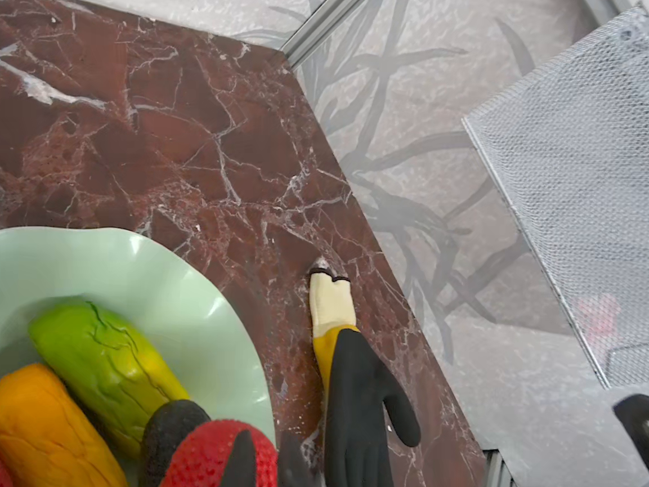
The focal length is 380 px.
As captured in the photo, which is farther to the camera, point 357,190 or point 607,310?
point 357,190

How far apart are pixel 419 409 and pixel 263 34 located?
583 mm

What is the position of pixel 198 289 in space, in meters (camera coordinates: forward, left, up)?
(0.254, 0.089, -0.030)

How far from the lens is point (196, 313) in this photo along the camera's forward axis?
0.848ft

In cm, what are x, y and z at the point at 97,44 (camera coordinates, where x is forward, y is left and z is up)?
(33.4, 22.0, 18.0)

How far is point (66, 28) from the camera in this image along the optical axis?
1.023ft

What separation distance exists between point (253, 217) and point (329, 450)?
0.757ft

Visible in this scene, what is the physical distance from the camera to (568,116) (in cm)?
48.1

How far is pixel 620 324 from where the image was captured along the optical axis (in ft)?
1.60

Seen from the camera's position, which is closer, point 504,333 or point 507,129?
point 507,129

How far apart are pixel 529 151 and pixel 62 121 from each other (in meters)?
0.51

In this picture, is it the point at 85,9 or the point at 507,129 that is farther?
the point at 507,129

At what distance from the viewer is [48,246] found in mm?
186

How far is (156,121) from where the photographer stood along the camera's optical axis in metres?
0.36

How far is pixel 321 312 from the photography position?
0.43 meters

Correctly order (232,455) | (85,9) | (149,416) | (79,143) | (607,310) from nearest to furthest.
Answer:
(232,455), (149,416), (79,143), (85,9), (607,310)

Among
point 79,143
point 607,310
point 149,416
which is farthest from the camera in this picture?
point 607,310

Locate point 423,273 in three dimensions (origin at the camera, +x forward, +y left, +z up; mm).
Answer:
(679, -160, -48)

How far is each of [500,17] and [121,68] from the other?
19.68 inches

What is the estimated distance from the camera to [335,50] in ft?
2.18

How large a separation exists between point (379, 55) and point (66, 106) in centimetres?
49.6

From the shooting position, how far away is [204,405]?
0.26 metres

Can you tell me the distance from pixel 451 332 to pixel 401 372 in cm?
17.2
